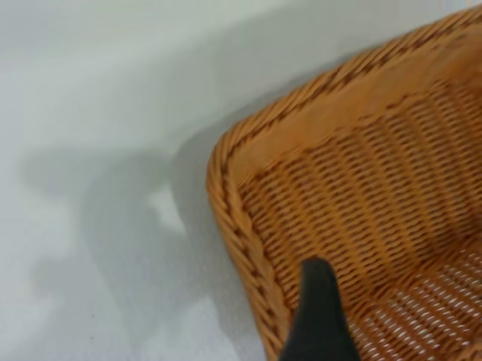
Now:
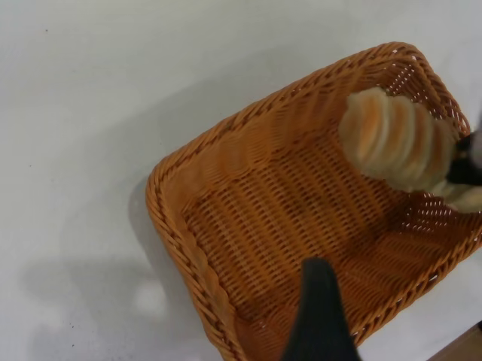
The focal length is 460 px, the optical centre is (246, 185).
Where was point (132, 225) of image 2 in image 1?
[173, 195]
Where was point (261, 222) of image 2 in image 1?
[334, 208]
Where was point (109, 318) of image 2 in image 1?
[136, 309]
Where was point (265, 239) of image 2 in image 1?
[336, 229]
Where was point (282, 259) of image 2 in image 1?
[353, 256]
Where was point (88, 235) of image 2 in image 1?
[117, 202]
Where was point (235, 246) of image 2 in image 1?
[298, 235]
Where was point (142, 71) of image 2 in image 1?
out of view
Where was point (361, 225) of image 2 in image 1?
[453, 221]
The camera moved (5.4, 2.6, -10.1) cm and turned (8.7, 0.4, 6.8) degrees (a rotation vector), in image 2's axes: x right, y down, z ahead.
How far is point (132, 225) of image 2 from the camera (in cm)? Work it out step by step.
In image 1: (173, 195)
Lens distortion: small
Corrected for the turn = (173, 195) rotated by (-8.7, -0.4, -6.8) degrees = (174, 275)
Disparity in y = 275 − 225 = 50 px
Pixels from centre = 275 − 185 = 90 px
Depth = (focal length × move down − pixels from centre × move ahead) ÷ disparity = (460 × 2.6 − 90 × (-10.1)) ÷ 50 = (1196 − (-909)) ÷ 50 = 2105 ÷ 50 = 42.1 cm
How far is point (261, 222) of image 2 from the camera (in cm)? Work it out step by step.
In image 1: (334, 208)
Lens distortion: small
Corrected for the turn = (334, 208) rotated by (-8.7, -0.4, -6.8) degrees = (339, 268)
Disparity in x = 339 − 261 = 78 px
Pixels from centre = 339 − 246 = 93 px
Depth = (focal length × move right − pixels from centre × move ahead) ÷ disparity = (460 × 5.4 − 93 × (-10.1)) ÷ 78 = (2484 − (-939.3)) ÷ 78 = 3423.3 ÷ 78 = 43.9 cm
